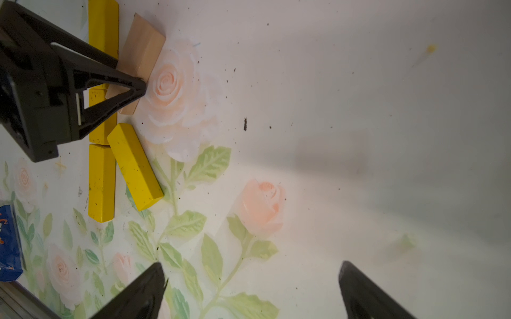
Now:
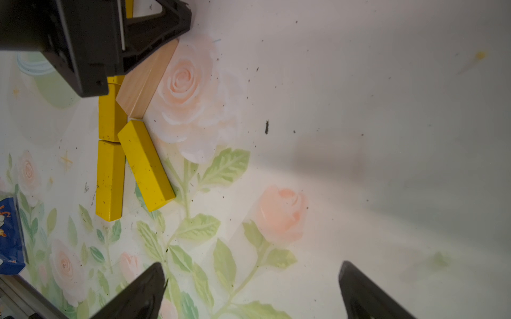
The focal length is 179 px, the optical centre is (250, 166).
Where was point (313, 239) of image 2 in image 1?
[291, 229]
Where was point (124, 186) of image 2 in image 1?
[115, 187]
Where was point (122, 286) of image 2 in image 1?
[117, 286]
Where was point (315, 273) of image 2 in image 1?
[295, 261]
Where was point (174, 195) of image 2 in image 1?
[162, 194]
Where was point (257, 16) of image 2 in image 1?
[232, 20]
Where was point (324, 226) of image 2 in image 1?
[301, 216]
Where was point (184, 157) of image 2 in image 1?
[170, 156]
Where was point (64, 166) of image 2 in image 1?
[58, 171]
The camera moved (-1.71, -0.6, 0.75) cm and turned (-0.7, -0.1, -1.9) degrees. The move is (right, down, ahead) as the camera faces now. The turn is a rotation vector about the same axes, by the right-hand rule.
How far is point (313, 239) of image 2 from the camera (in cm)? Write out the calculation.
Match in image 1: (291, 229)
Lens distortion: small
Without the rotation = (291, 229) rotated by (0.7, 0.1, 1.9) degrees = (289, 228)
Shift in x = 289 - 313 = -24 px
Pixels from centre = 289 - 250 = 39 px
Depth = (focal length · move right - pixels from centre · move ahead) / shift = (179 · (-1.71) - 39 · 0.75) / (-24) = (-306.09 - 29.25) / (-24) = -335.34 / (-24) = 14.0 cm
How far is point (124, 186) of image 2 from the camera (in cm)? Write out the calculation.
Match in image 1: (115, 187)
Lens distortion: small
Without the rotation = (115, 187) rotated by (0.7, 0.1, 1.9) degrees = (115, 180)
Shift in x = 115 - 124 = -9 px, too small to triangulate
Depth by eye ≈ 23.1 cm
